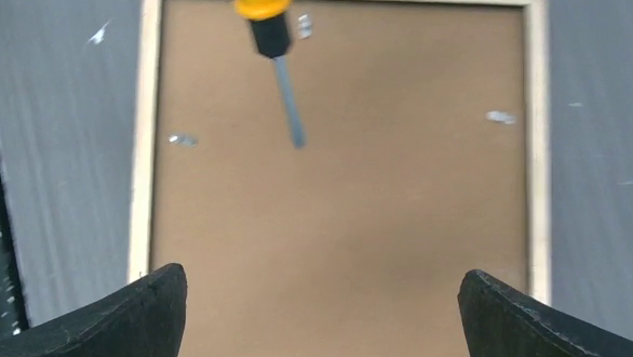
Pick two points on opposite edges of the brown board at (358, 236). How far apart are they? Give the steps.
True size ≈ 32.6 cm
Endpoints: (132, 236), (530, 236)
Apparent size = 530 − 132 = 398 px
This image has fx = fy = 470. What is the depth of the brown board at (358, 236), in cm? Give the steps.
Depth = focal length × true size / apparent size = 470 × 32.6 / 398 = 38.5 cm
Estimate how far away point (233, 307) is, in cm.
37.9
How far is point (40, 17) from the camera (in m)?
0.397
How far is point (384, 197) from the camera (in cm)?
38.5
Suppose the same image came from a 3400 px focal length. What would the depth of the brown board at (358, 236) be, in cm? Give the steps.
Depth = focal length × true size / apparent size = 3400 × 32.6 / 398 = 278.5 cm
